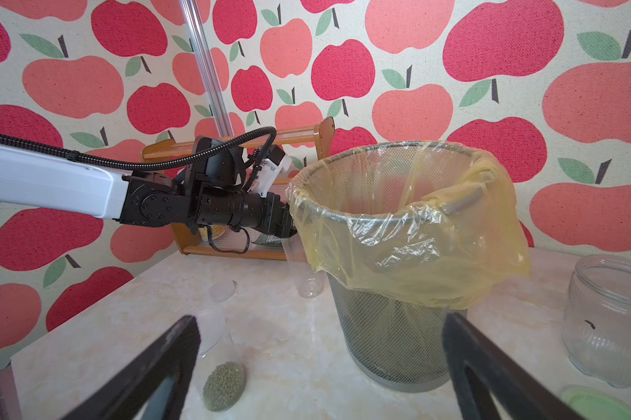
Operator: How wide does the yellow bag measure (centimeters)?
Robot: It measures about 22.5 cm.
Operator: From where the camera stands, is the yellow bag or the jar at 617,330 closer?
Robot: The yellow bag is nearer.
